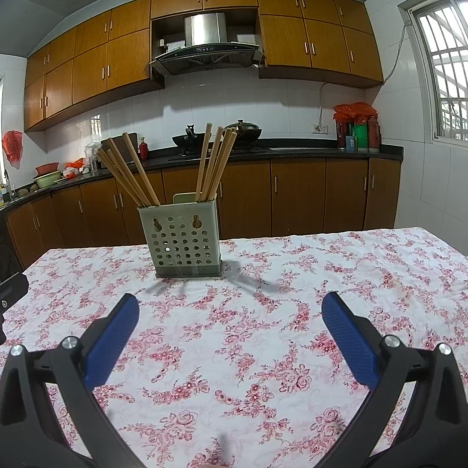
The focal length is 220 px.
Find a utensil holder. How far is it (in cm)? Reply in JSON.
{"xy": [181, 231], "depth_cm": 36.9}
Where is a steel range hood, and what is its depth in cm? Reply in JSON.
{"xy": [207, 50], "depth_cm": 122.1}
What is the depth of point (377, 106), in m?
1.522
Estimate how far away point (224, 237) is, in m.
1.673
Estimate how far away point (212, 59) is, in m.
1.382
